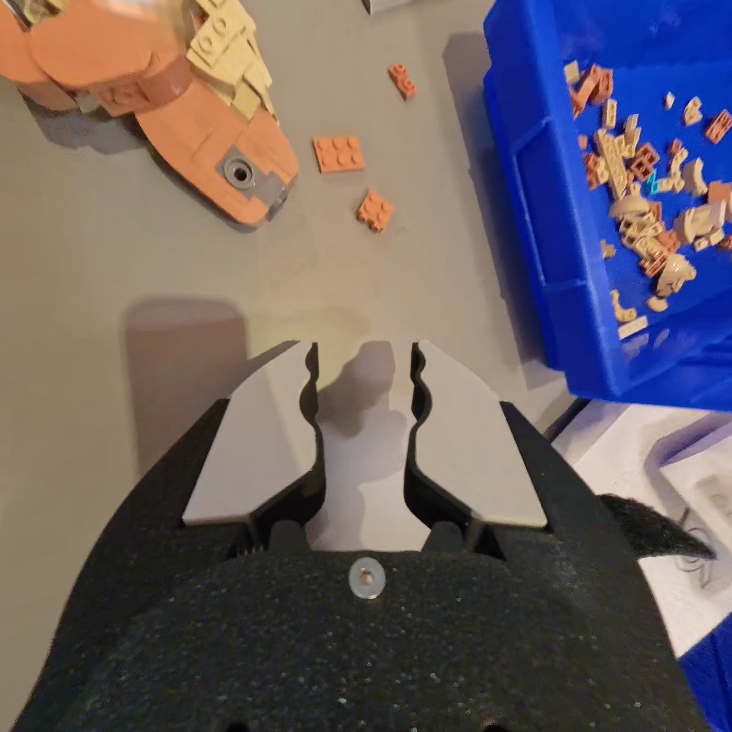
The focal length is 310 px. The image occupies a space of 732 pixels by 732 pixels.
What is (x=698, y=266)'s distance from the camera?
25.3cm

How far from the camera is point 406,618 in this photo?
0.045m

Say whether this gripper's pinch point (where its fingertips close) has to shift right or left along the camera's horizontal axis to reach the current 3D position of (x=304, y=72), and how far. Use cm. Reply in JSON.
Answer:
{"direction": "left", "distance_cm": 3.1}

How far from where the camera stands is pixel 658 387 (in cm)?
15.2

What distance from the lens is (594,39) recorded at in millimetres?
181

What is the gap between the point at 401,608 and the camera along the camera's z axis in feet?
0.152

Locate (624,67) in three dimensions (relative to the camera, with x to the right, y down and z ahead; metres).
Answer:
(0.181, -0.209, 0.215)

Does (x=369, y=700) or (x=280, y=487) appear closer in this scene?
(x=369, y=700)

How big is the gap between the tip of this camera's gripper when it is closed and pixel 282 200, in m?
0.083

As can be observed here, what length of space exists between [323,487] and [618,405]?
207 mm

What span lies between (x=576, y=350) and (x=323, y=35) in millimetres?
210

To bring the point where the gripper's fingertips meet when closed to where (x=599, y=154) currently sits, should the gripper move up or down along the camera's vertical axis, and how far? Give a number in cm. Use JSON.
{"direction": "up", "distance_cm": 13.8}

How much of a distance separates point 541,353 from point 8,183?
279 mm

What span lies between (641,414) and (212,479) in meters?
0.238

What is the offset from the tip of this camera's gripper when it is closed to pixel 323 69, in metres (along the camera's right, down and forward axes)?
(-0.022, -0.142, 0.013)

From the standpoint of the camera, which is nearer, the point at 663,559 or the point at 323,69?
the point at 323,69

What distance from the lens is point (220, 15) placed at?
10.6 centimetres

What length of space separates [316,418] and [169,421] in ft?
0.218

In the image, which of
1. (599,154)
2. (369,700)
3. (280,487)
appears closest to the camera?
(369,700)

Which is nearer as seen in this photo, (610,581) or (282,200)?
(610,581)

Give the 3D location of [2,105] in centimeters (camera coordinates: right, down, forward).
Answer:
(-14.0, -10.0, 11.8)

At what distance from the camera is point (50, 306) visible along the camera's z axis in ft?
0.407

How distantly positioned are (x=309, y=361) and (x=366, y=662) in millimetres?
85

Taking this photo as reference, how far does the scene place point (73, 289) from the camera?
0.126 meters

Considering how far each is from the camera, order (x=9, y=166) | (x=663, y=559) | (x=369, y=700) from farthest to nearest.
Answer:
1. (x=663, y=559)
2. (x=9, y=166)
3. (x=369, y=700)

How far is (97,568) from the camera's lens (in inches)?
2.11

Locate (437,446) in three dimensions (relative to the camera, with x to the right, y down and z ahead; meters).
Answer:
(0.018, 0.021, 0.078)
